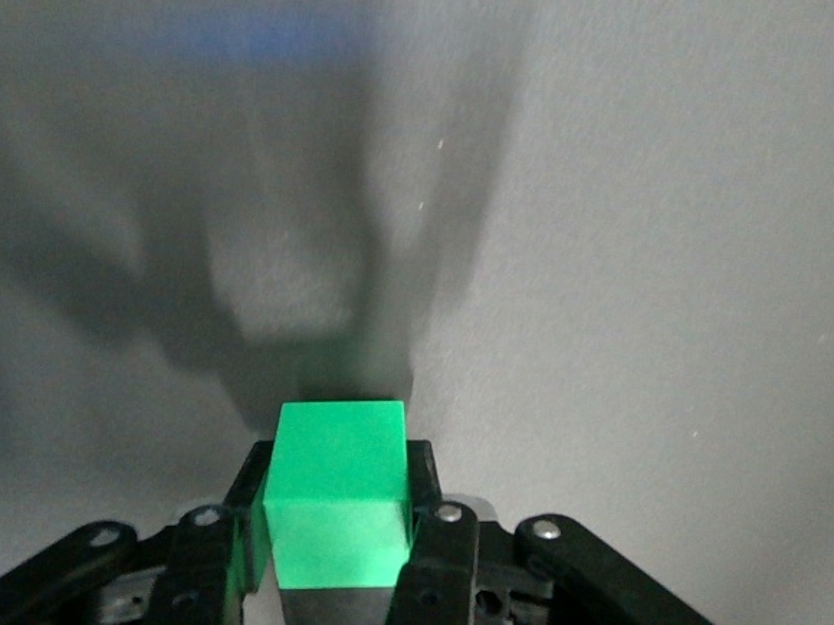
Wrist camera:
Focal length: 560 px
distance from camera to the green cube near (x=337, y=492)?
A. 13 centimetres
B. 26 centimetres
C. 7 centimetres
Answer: A
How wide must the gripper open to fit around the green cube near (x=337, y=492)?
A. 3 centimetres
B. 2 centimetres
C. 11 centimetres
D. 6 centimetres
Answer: A
